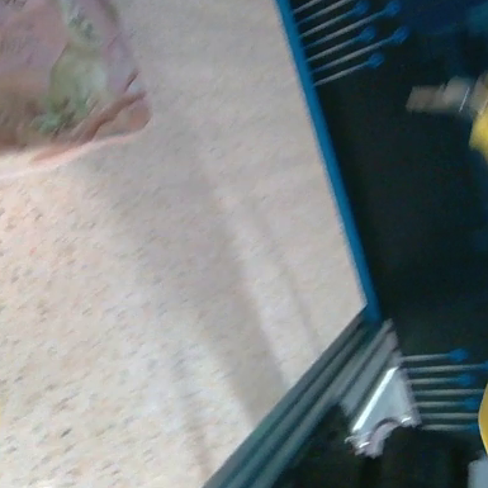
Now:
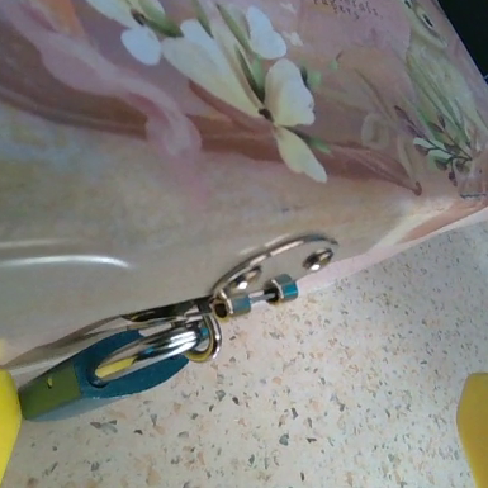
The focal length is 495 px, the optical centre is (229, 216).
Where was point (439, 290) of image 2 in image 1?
[149, 166]
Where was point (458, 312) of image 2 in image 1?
[162, 182]
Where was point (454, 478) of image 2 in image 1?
[115, 267]
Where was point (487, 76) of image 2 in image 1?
[293, 11]
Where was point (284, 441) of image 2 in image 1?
out of view
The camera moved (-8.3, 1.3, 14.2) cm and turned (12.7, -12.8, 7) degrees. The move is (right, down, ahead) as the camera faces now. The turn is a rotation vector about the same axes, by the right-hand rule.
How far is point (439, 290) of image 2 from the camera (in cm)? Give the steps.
Match in image 1: (149, 166)
Lens distortion: small
Corrected for the turn = (149, 166) rotated by (-12.7, 12.8, -7) degrees = (262, 280)
Shift in x = 262 - 439 = -177 px
Pixels from centre = 262 - 229 = 33 px
Depth = (focal length · move right - pixels from centre · move ahead) / shift = (495 · (-8.3) - 33 · 14.2) / (-177) = (-4108.5 - 468.6) / (-177) = -4577.1 / (-177) = 25.9 cm
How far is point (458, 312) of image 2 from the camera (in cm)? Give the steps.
Match in image 1: (162, 182)
Lens distortion: small
Corrected for the turn = (162, 182) rotated by (-12.7, 12.8, -7) degrees = (276, 294)
Shift in x = 276 - 458 = -182 px
Pixels from centre = 276 - 229 = 47 px
Depth = (focal length · move right - pixels from centre · move ahead) / shift = (495 · (-8.3) - 47 · 14.2) / (-182) = (-4108.5 - 667.4) / (-182) = -4775.9 / (-182) = 26.2 cm
